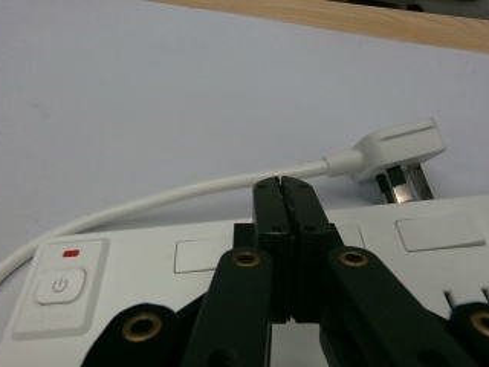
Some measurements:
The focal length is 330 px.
<question>Length of the straight line joining the plug at column 393, row 150 and the power strip at column 482, row 248, in mm? Answer in a sentence.</question>
<answer>They're about 51 mm apart.</answer>
<question>Can I get the width of the switch at column 60, row 289, in mm? Tell me briefly.</question>
<answer>Approximately 18 mm.</answer>
